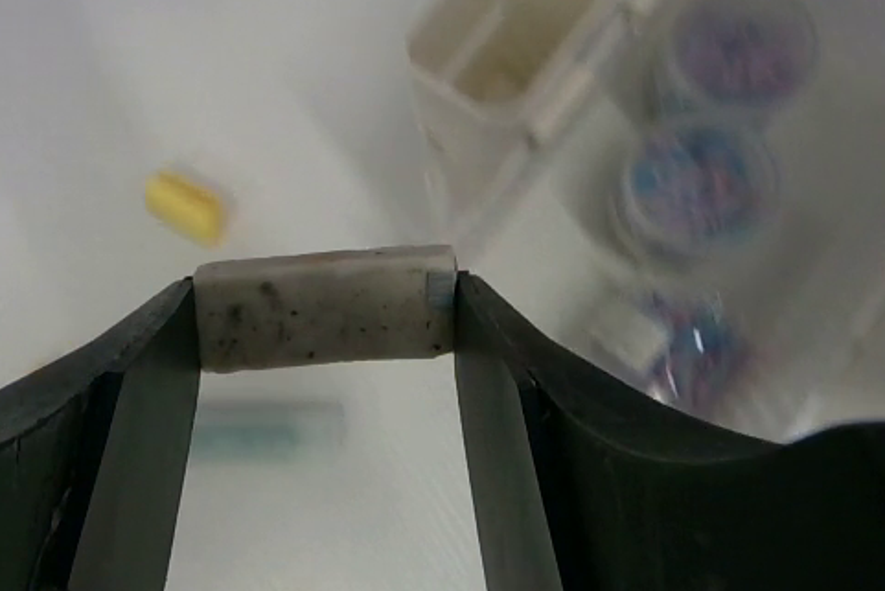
Estimate the yellow marker seen at (190, 207)'s real width, not how big it looks in the image.

2.4 centimetres

The yellow marker seen at (190, 207), length end to end?

4.4 centimetres

